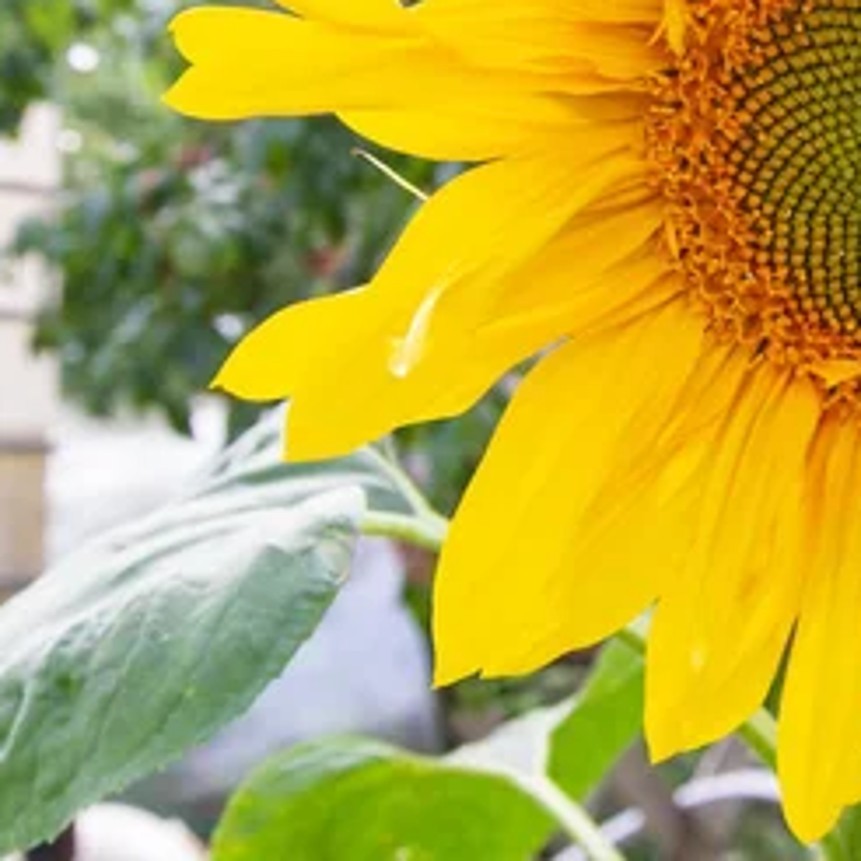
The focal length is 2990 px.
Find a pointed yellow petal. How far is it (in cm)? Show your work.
Location: (439, 306)
Endpoints: (239, 397), (631, 176)
Size in pixels = √((631 − 239)² + (397 − 176)²) = 450 px
True size ≈ 7.6 cm
Distance from the camera = focal length × true size / size in pixels = 2990 × 7.6 / 450 = 50.5 cm
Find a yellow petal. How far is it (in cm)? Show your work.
Location: (355, 75)
Endpoints: (176, 47), (600, 110)
Size in pixels = √((600 − 176)² + (110 − 47)²) = 429 px
True size ≈ 7.1 cm
Distance from the camera = focal length × true size / size in pixels = 2990 × 7.1 / 429 = 49.5 cm
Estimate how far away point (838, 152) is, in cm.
56.5
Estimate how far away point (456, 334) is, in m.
0.508
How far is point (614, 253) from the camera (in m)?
0.548
